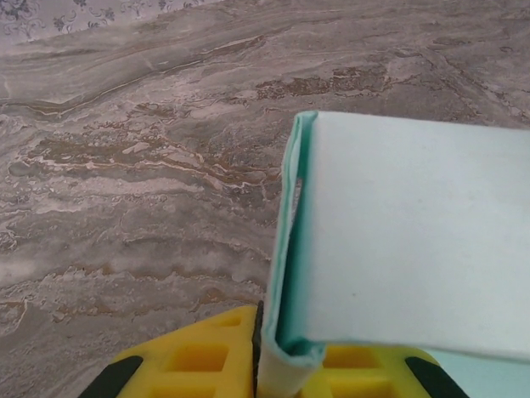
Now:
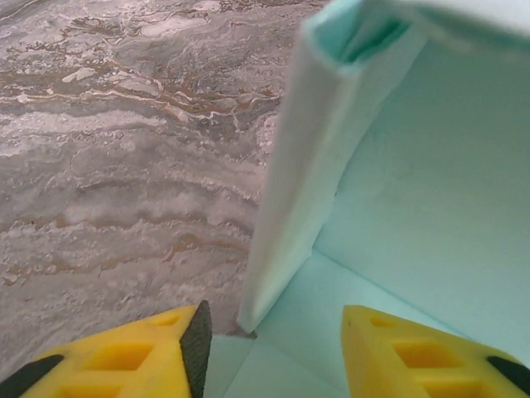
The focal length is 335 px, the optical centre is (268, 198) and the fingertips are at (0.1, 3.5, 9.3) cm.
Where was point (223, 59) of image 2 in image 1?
[257, 138]
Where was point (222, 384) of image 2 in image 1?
out of view
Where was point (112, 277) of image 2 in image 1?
[143, 322]
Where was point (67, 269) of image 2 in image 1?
[106, 312]
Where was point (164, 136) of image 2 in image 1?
[201, 201]
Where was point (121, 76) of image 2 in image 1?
[169, 149]
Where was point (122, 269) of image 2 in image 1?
[153, 315]
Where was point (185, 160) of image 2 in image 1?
[217, 223]
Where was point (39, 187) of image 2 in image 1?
[92, 239]
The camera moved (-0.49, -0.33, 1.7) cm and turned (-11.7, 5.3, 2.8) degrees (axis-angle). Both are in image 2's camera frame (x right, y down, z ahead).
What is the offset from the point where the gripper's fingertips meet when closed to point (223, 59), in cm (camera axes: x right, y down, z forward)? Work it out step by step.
Same point in image 1: (257, 138)
Lens distortion: small
With the camera's turn undone = (257, 138) rotated by (11.7, -5.3, -2.8) degrees = (219, 64)
Disparity in y = 64 - 59 = 5 px, too small to triangulate
Depth ≈ 18.8 cm
Right of the camera = (x - centre x) * depth / focal length = (223 - 268) * 18.8 / 335 = -2.5 cm
Down from the camera = (y - centre y) * depth / focal length = (59 - 198) * 18.8 / 335 = -7.8 cm
From the fingertips = (right, down, depth) - fingertips = (-2.5, -7.8, 18.8) - (0.1, 3.5, 9.3) = (-2.6, -11.3, 9.5) cm
Between the fingers? no
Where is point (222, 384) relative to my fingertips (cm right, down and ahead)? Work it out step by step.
Same point in image 1: out of view, so can't triangulate
Depth ≈ 10.7 cm
Right of the camera = (x - centre x) * depth / focal length = (222 - 268) * 10.7 / 335 = -1.5 cm
Down from the camera = (y - centre y) * depth / focal length = (384 - 198) * 10.7 / 335 = 5.9 cm
From the fingertips = (right, down, depth) - fingertips = (-1.5, 5.9, 10.7) - (0.1, 3.5, 9.3) = (-1.6, 2.4, 1.4) cm
Between the fingers? no
